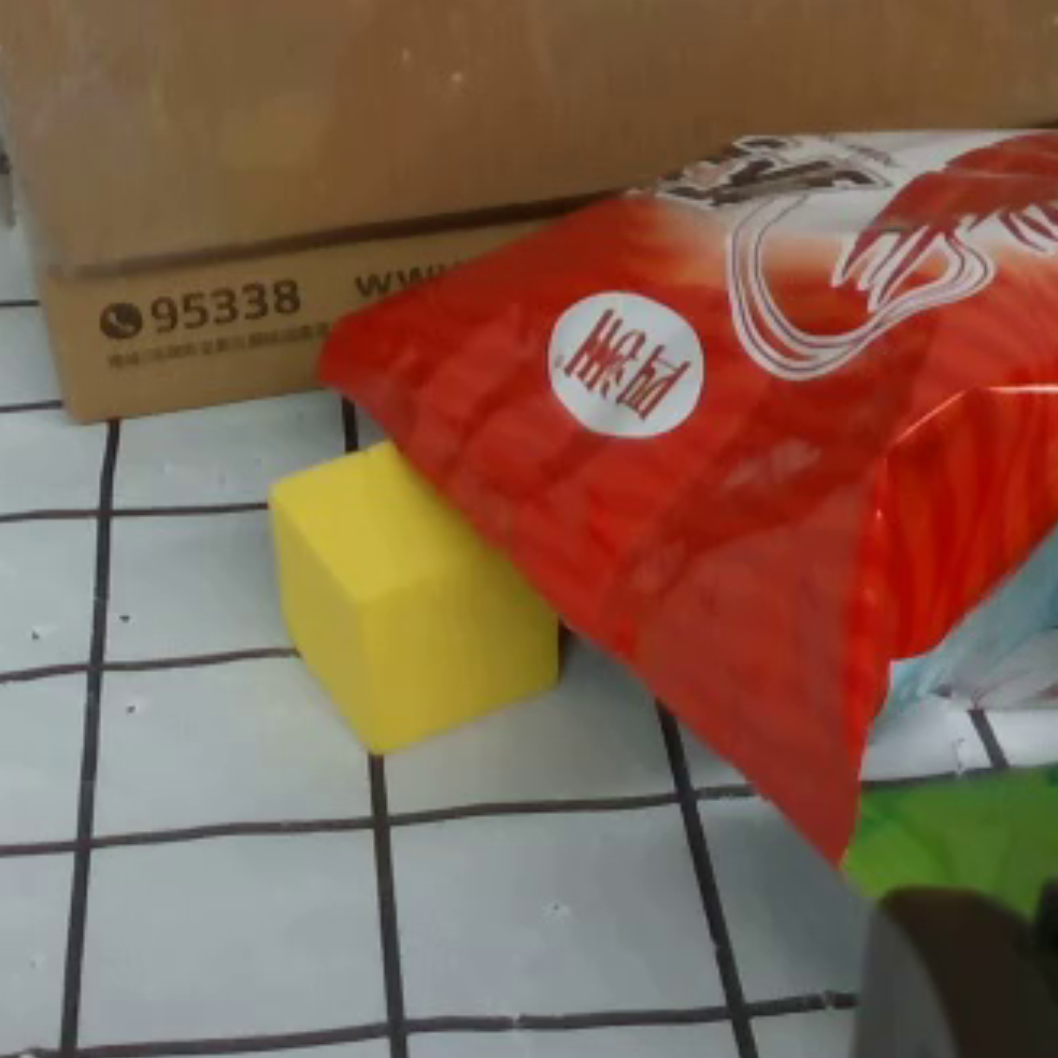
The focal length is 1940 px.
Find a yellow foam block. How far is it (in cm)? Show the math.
Pixel: (408, 595)
Edge pixels: (314, 469), (482, 714)
Size in pixels = √((482 − 314)² + (714 − 469)²) = 297 px
Physical size ≈ 4.9 cm
Depth = focal length × physical size ÷ size in pixels = 1940 × 4.9 ÷ 297 = 32.0 cm
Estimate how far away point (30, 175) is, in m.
0.35
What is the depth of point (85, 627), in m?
0.35
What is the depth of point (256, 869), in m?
0.31
